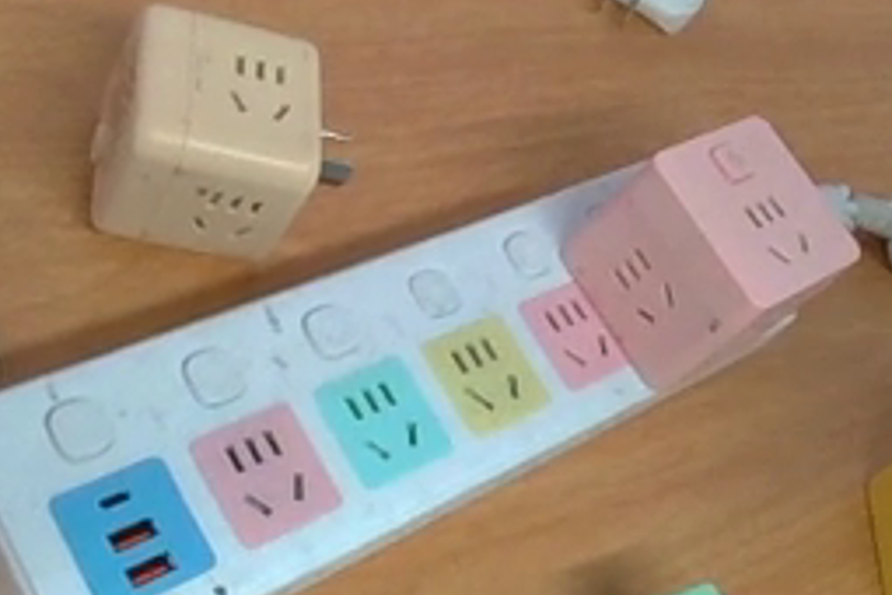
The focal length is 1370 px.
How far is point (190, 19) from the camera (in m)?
0.41
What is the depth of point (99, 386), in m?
0.37
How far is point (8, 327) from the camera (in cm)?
39.7
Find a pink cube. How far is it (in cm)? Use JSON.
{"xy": [718, 236], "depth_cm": 41.7}
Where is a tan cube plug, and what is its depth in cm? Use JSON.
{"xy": [211, 113], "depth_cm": 39.9}
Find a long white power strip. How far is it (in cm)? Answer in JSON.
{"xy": [159, 488], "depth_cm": 35.9}
